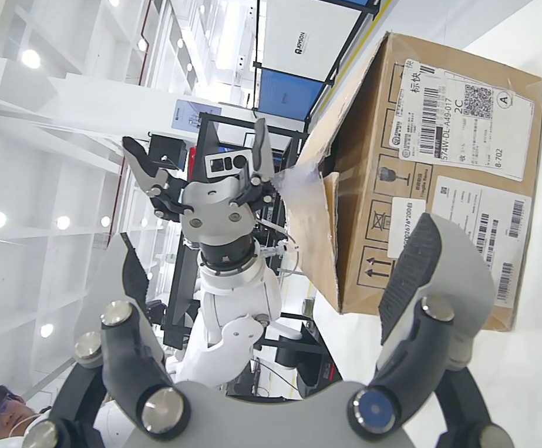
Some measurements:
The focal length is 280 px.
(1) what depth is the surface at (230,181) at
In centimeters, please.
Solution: 29.0 centimeters.
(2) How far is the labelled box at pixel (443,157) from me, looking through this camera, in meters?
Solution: 0.234 meters.
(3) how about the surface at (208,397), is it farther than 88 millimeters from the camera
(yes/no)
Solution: No.
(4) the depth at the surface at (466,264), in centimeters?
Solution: 7.8 centimeters.
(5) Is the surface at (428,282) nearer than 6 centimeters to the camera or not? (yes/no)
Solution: No.
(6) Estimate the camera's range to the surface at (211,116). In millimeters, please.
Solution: 1016 millimeters.
